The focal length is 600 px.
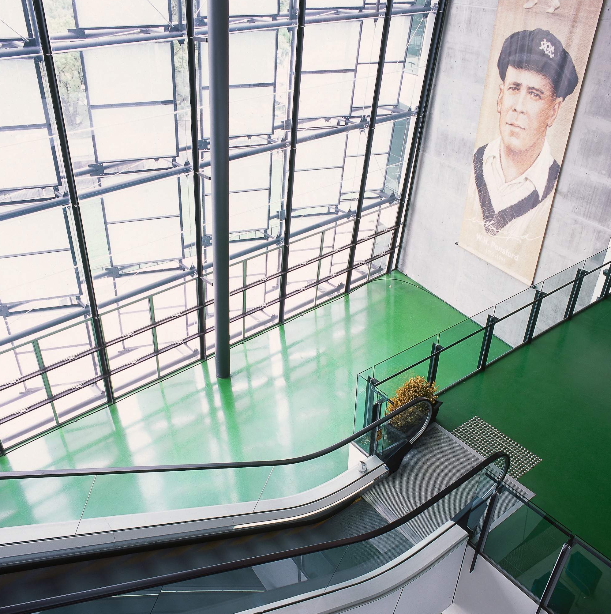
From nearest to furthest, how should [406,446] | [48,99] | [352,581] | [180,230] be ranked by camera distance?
[352,581], [406,446], [48,99], [180,230]

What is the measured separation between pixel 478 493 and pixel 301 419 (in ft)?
17.7

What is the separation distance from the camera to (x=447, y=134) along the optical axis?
43.3ft

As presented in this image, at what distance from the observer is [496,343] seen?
8228 mm

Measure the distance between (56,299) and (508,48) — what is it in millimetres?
9387

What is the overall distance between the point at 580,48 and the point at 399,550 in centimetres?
899

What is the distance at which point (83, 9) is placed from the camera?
8.43m

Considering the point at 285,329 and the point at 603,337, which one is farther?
the point at 285,329

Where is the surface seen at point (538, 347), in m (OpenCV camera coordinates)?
(3.37, 0.59, 8.68)

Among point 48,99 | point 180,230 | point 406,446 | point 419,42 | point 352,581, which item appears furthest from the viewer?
point 419,42

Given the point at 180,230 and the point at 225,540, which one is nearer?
the point at 225,540

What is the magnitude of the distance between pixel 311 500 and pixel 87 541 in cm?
250

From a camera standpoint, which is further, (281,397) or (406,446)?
(281,397)

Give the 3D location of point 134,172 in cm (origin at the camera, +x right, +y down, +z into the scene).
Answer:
(-280, -219, 977)

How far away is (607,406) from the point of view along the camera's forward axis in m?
7.63

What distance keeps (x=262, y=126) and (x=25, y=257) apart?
4.70 m

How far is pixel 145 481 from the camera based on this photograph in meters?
9.41

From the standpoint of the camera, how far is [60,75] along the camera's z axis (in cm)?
849

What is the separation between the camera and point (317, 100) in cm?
1157

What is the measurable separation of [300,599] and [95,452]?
6.50 m

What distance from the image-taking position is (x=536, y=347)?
8675 millimetres

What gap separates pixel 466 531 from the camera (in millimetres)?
5906

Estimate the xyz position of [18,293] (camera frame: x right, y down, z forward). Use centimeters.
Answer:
(-453, -21, 933)
